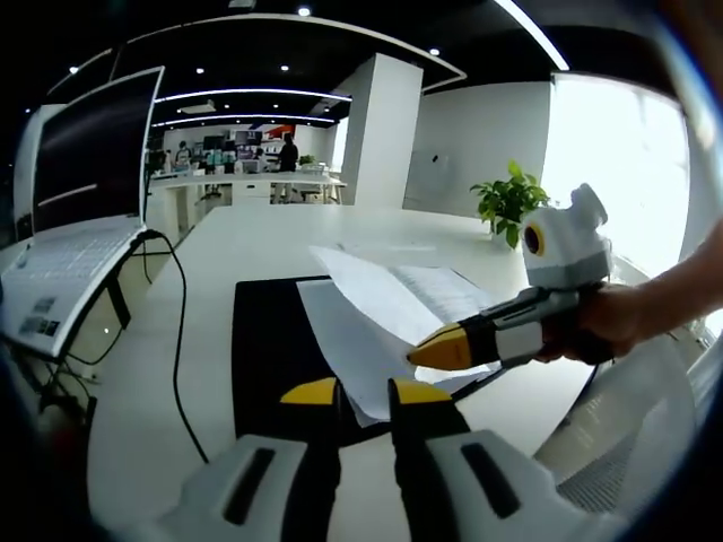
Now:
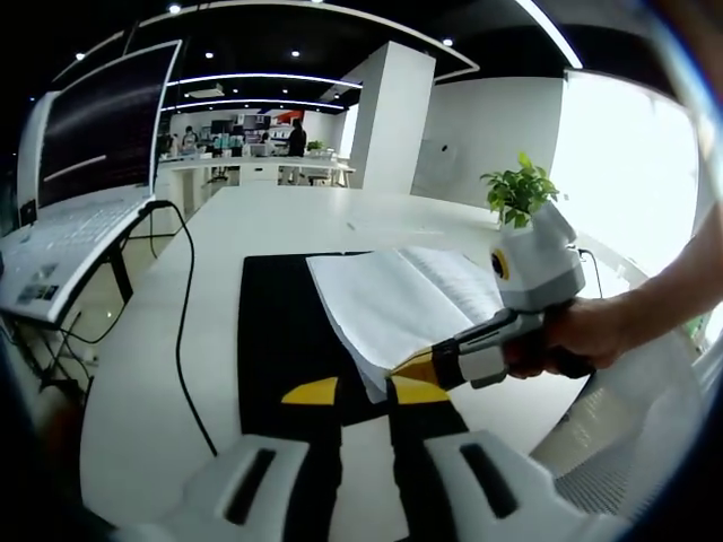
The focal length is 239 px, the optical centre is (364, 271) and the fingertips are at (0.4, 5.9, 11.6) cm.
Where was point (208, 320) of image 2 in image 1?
[202, 349]
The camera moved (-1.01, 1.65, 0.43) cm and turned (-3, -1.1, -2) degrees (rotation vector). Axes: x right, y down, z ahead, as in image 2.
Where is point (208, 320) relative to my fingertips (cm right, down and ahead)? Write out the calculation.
Same point in image 1: (202, 349)
Lens distortion: too large to triangulate
Depth: about 24.3 cm
Right of the camera: about -19.2 cm
Down from the camera: about 6.0 cm
Offset = (right, down, depth) - fingertips = (-19.2, 6.0, 24.3) - (0.4, 5.9, 11.6) = (-19.6, 0.1, 12.7) cm
Between the fingers? no
